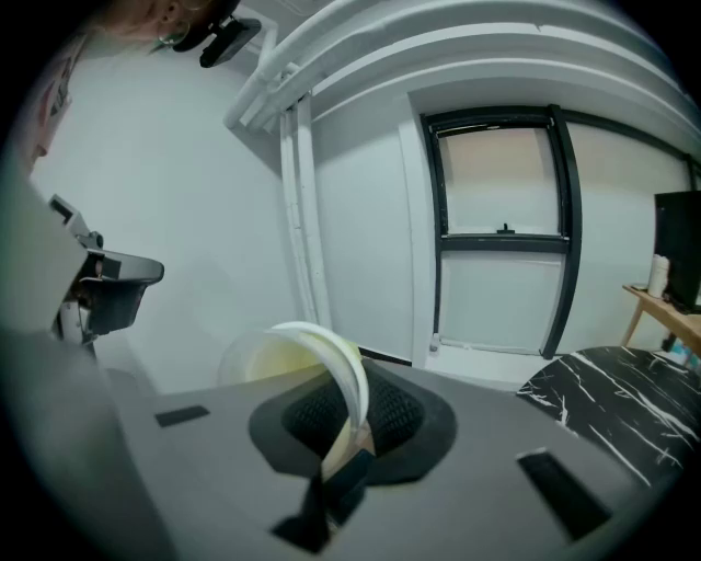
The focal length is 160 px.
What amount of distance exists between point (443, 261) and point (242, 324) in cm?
152.6

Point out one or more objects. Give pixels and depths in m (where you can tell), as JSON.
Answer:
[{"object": "cup", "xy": [287, 355], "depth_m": 0.107}, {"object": "window", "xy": [505, 240]}]

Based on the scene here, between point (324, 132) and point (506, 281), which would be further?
point (324, 132)

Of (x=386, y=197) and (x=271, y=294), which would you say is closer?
(x=386, y=197)

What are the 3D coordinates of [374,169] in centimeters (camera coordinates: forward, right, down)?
(86.7, 11.0, -63.7)

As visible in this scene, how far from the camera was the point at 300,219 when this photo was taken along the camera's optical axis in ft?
3.350

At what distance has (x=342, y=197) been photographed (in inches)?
40.82

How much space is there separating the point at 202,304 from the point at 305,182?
1017mm

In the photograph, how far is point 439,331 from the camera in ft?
3.988

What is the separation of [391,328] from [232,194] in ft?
4.846

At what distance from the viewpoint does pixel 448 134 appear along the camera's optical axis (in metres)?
0.793

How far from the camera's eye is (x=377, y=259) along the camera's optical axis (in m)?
1.021

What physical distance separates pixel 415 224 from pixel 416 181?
0.740 feet

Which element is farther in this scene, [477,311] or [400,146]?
[477,311]

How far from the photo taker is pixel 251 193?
106.3cm

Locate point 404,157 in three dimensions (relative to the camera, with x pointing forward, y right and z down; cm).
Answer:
(74.9, 26.3, -64.3)

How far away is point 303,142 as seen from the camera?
833 millimetres

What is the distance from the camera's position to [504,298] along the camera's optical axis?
895 mm
